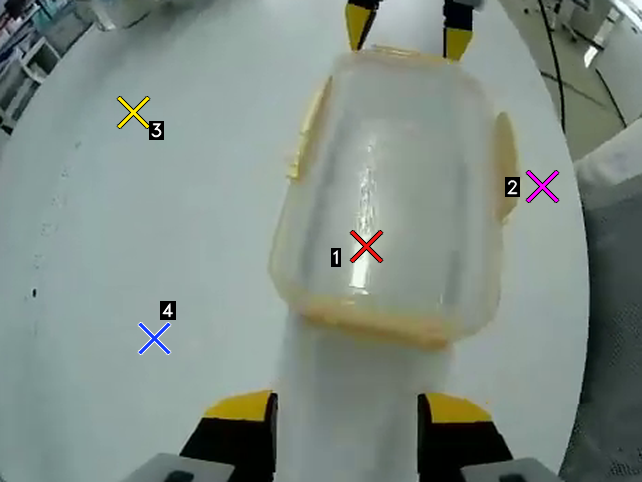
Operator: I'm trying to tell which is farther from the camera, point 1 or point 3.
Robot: point 3
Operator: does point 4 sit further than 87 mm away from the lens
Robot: yes
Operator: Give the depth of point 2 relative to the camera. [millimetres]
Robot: 201 mm
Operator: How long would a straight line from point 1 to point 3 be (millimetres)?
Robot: 333 mm
